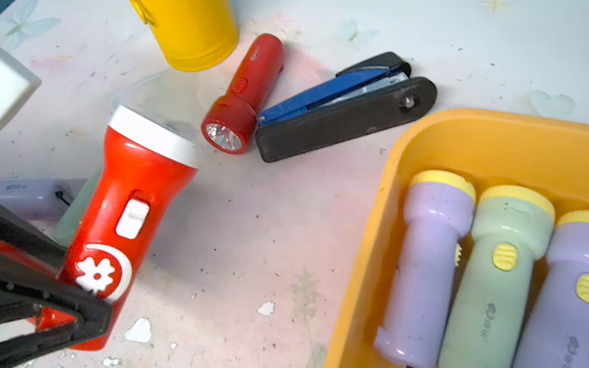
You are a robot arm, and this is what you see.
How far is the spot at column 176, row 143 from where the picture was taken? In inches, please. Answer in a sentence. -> The image puts the spot at column 176, row 143 at a depth of 7.6 inches.
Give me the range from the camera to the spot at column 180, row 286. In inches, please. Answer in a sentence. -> The distance between the lens and the spot at column 180, row 286 is 12.3 inches.
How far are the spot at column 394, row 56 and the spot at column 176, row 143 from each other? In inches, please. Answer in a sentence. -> The distance of the spot at column 394, row 56 from the spot at column 176, row 143 is about 10.1 inches.
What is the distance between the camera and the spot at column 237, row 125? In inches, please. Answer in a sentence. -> Measured from the camera, the spot at column 237, row 125 is 13.3 inches away.
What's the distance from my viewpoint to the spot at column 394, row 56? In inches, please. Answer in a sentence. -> From the look of it, the spot at column 394, row 56 is 14.7 inches from the camera.
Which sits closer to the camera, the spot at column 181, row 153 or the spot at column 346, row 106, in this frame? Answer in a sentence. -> Between the spot at column 181, row 153 and the spot at column 346, row 106, the one that comes first in depth is the spot at column 181, row 153.
